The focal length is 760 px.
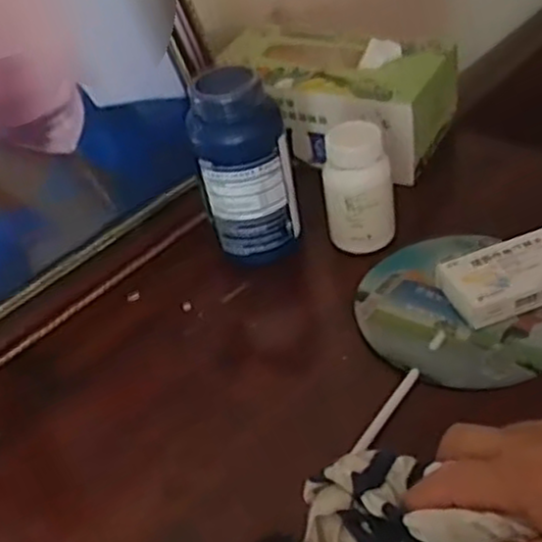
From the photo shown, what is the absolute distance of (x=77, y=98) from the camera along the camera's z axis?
0.623 metres

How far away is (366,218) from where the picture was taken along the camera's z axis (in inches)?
23.83

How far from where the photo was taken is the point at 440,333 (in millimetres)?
536

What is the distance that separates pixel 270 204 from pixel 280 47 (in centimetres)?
25.8

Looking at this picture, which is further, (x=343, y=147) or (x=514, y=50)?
(x=514, y=50)

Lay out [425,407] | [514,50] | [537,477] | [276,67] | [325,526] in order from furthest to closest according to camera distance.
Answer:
1. [514,50]
2. [276,67]
3. [425,407]
4. [325,526]
5. [537,477]

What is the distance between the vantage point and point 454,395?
1.644 feet

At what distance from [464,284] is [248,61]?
0.342 metres

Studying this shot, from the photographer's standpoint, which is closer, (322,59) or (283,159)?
(283,159)

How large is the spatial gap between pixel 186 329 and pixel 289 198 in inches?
5.25

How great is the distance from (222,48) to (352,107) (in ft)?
0.585

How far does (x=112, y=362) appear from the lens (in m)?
0.606

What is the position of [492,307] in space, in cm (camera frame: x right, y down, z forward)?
(16.0, 2.6, 53.2)

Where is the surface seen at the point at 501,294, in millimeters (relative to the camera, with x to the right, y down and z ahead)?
(167, 17, 536)

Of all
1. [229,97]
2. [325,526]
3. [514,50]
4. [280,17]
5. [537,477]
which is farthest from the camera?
[514,50]

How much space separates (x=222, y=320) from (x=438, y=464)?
0.842 ft

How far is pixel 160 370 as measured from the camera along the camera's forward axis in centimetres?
59.6

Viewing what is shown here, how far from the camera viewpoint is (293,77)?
716 mm

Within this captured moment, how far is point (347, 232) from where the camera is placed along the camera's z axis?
0.616 m

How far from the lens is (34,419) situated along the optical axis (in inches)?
22.78

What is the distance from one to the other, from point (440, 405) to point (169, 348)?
225 millimetres

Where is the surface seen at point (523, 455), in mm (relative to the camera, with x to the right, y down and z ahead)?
(128, 93, 368)
